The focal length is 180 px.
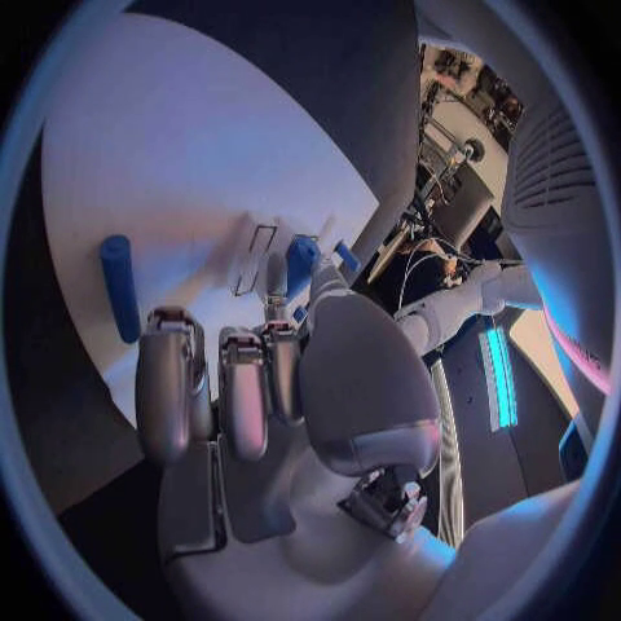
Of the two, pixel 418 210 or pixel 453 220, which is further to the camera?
pixel 453 220

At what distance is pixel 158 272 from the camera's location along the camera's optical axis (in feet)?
0.255

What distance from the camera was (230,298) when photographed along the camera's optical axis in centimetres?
15.3

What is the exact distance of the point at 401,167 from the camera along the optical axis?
26.1 centimetres

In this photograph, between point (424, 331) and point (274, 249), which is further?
point (424, 331)

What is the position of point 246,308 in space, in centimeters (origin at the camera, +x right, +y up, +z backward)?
(-6.7, 0.1, -18.6)

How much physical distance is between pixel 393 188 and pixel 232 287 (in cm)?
35.3

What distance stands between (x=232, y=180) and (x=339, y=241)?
0.194 metres

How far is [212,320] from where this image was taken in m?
0.150

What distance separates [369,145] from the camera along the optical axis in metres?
0.150

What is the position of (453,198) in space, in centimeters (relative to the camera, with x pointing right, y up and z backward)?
(118.3, 71.6, -99.6)

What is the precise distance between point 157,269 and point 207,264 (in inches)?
1.39

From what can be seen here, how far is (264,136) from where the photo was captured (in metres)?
0.076

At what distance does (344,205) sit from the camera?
0.200 metres

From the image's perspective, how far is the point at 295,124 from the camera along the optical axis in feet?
0.274

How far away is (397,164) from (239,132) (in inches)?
11.37

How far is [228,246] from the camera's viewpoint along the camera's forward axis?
111mm

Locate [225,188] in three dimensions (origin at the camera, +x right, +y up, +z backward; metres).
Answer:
(-0.045, 0.054, -0.082)

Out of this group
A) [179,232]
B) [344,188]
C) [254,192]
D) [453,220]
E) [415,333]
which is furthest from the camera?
[453,220]

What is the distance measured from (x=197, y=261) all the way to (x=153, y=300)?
1.39 inches

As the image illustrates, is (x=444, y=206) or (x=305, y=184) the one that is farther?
(x=444, y=206)

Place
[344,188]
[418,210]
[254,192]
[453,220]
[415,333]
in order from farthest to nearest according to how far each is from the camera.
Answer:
[453,220]
[418,210]
[415,333]
[344,188]
[254,192]

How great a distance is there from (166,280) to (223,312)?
0.073 meters
